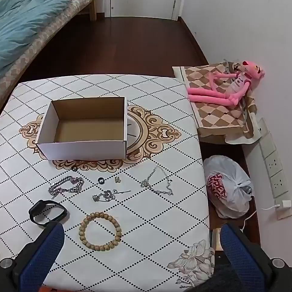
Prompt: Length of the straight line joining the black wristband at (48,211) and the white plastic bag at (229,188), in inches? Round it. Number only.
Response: 25

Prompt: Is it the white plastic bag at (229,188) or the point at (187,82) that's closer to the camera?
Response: white plastic bag at (229,188)

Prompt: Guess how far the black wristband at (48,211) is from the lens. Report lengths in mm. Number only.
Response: 317

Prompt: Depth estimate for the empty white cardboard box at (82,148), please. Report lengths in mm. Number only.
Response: 346

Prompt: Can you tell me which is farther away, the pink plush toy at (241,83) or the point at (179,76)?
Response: point at (179,76)

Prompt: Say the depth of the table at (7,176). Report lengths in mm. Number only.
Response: 345

